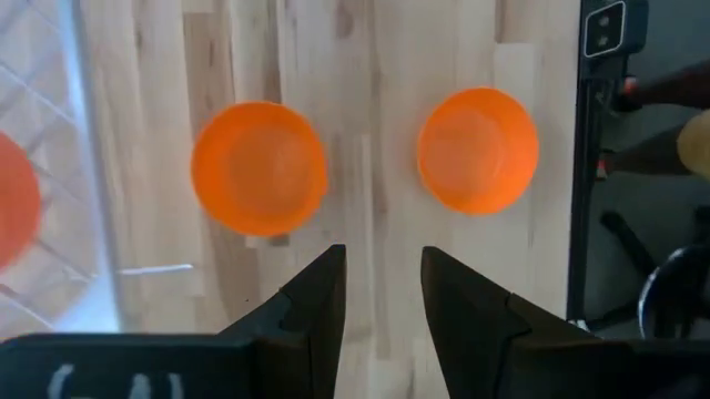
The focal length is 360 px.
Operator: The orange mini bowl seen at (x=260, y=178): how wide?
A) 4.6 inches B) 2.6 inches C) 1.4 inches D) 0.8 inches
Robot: A)
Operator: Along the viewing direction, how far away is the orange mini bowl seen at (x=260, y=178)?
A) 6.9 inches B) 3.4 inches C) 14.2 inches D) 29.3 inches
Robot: C)
